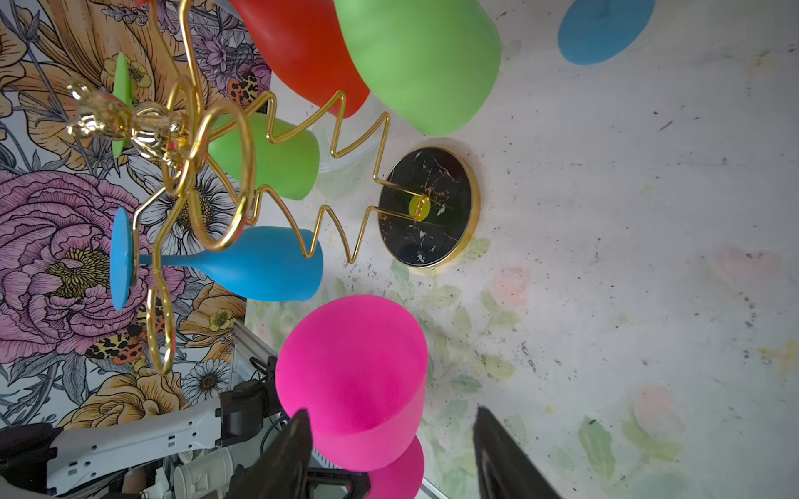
In camera coordinates, the pink bowl seen at (353, 354) has a depth of 155 mm.
The arm's lateral step to align the jaws with the pink bowl seen at (353, 354) is 19 mm left.
